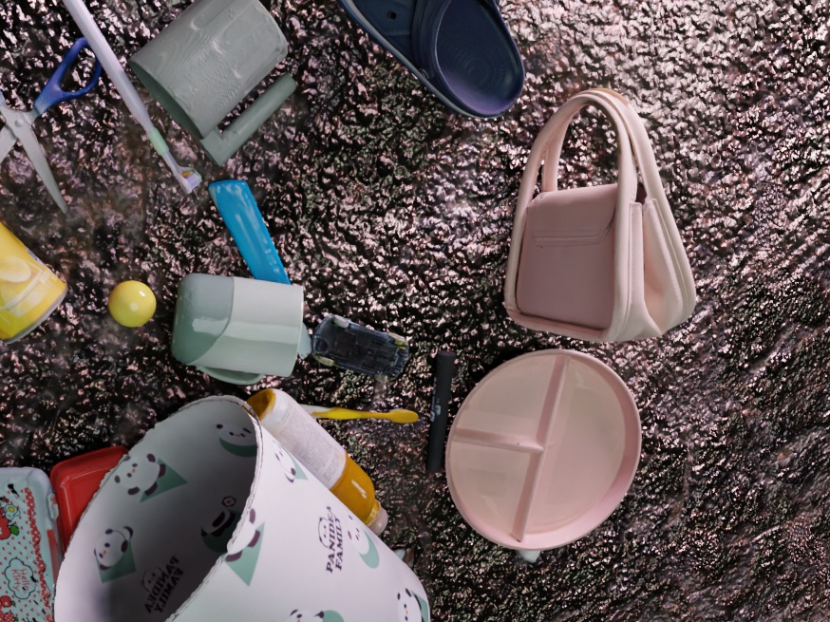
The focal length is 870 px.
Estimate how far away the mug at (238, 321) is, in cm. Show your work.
Opposite edges: (173, 328), (303, 328)
True size parallel to the image plane ~ 11.7 cm
Apparent size = 303 - 173 = 130 px
Depth = focal length * true size / apparent size = 870 * 11.7 / 130 = 78.3 cm
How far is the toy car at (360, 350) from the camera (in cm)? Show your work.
Opposite edges: (313, 333), (404, 364)
True size parallel to the image plane ~ 9.4 cm
Apparent size = sqrt((404 - 313)**2 + (364 - 333)**2) = 96 px
Depth = focal length * true size / apparent size = 870 * 9.4 / 96 = 85.2 cm
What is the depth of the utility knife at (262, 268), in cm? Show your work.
Opposite edges: (221, 180), (308, 355)
True size parallel to the image plane ~ 18.1 cm
Apparent size = sqrt((308 - 221)**2 + (355 - 180)**2) = 195 px
Depth = focal length * true size / apparent size = 870 * 18.1 / 195 = 80.8 cm
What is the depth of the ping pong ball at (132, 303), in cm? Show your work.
Opposite edges: (107, 303), (156, 303)
True size parallel to the image plane ~ 4.2 cm
Apparent size = 156 - 107 = 49 px
Depth = focal length * true size / apparent size = 870 * 4.2 / 49 = 74.6 cm
